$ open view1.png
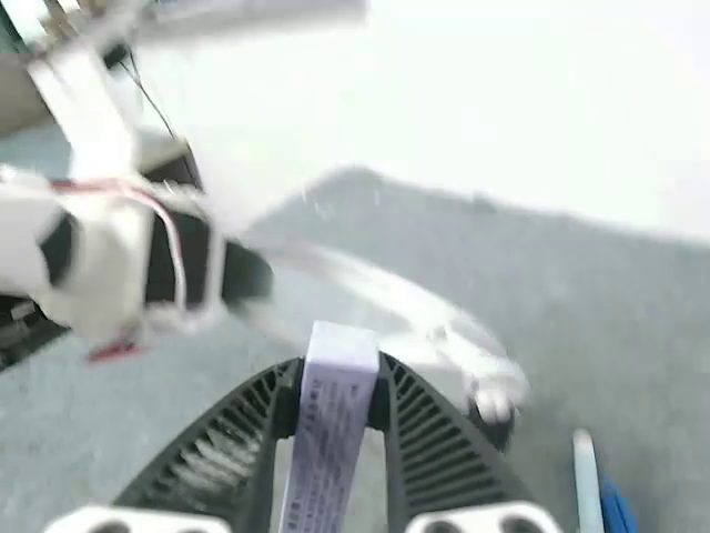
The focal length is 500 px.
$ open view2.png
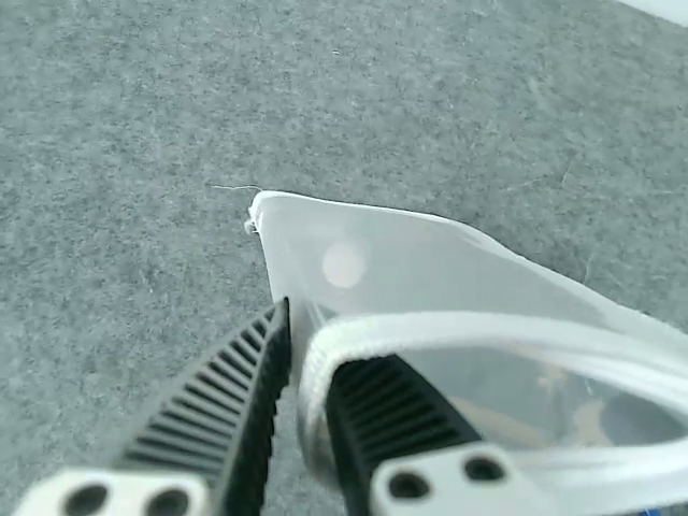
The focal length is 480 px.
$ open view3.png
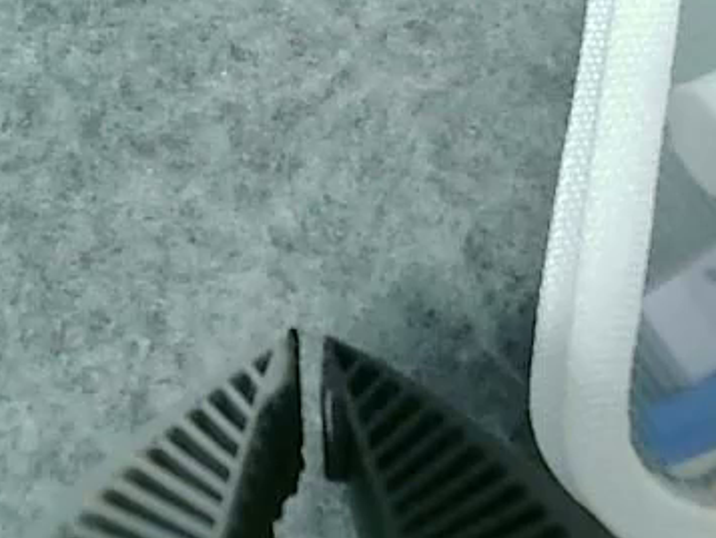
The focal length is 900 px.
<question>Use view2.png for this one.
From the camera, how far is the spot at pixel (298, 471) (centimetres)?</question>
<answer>29.1 centimetres</answer>
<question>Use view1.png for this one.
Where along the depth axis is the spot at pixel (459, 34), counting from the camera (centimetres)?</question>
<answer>59.5 centimetres</answer>
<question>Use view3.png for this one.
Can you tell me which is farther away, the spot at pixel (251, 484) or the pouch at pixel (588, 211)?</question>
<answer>the pouch at pixel (588, 211)</answer>
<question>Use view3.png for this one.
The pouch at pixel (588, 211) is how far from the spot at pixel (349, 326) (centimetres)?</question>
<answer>4.6 centimetres</answer>
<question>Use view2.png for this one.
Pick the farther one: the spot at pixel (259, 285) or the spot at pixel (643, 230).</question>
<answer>the spot at pixel (643, 230)</answer>
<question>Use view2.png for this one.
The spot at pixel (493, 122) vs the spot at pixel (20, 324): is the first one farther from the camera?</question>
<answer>yes</answer>
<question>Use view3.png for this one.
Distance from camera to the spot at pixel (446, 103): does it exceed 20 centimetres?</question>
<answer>no</answer>
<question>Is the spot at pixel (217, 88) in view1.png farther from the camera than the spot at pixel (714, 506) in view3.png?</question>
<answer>yes</answer>
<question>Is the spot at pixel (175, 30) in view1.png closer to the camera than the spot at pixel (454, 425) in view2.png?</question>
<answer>no</answer>
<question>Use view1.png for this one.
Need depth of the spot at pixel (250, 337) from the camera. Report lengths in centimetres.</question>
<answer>48.6 centimetres</answer>
